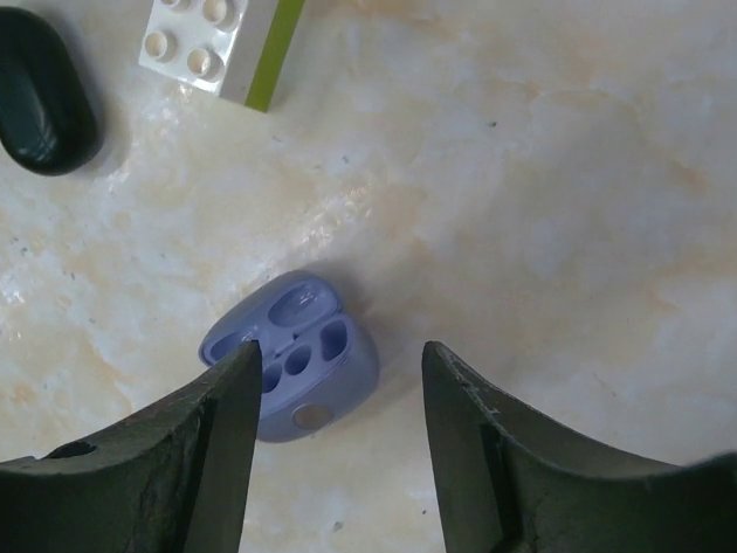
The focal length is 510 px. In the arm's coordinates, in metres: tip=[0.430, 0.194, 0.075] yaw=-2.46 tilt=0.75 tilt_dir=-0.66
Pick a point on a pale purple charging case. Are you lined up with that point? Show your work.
Pale purple charging case: at (319, 350)
Where the gripper would land, going straight down: (361, 330)
Offset right in the picture: about -0.015 m
Offset up in the picture: about -0.009 m
Picture right, in the arm's axes = (cos(yaw), sin(yaw)) = (cos(-2.46), sin(-2.46)) = (-0.777, -0.630)
Picture up, in the arm's axes = (-sin(yaw), cos(yaw)) = (0.630, -0.777)
Move = offset right * picture right + offset up * picture up = -0.015 * (-0.777, -0.630) + (-0.009) * (0.630, -0.777) = (0.006, 0.016) m
Target = tip + move = (0.430, 0.194) + (0.006, 0.016) = (0.436, 0.210) m
Length of the move = sqrt(0.006^2 + 0.016^2) = 0.017 m
Lined up (within 0.02 m)? 0.017 < 0.02, so yes
